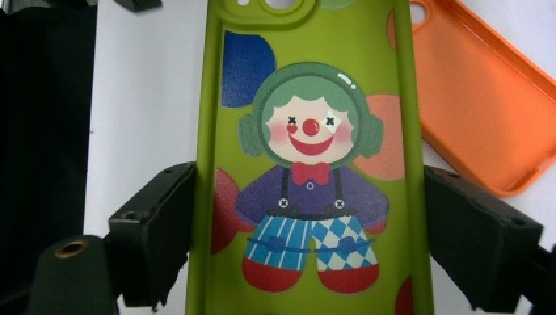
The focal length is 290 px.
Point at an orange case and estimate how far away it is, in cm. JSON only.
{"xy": [487, 93], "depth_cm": 17.7}
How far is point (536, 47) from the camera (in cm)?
18.4
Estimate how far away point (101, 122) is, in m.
0.186
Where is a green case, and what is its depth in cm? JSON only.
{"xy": [310, 222], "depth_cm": 8.0}
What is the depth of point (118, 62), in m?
0.194
